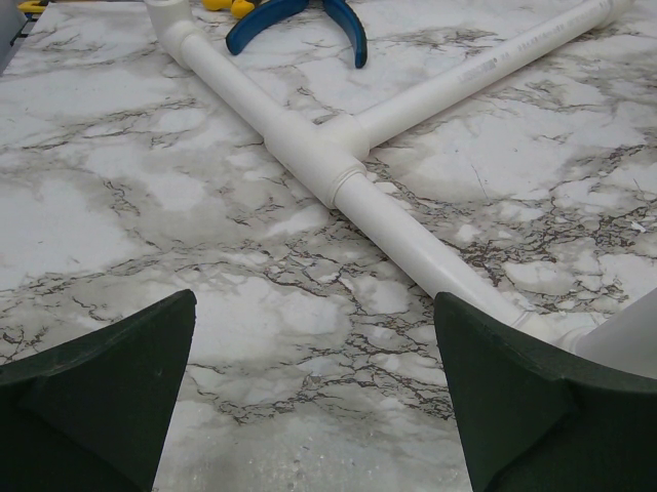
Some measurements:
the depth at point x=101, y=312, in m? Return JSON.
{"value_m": 0.216}

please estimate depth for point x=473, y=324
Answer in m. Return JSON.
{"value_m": 0.110}

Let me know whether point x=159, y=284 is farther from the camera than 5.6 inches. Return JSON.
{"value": true}

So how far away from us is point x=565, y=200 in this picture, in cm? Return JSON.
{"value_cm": 26.6}

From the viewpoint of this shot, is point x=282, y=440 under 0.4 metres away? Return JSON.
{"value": true}

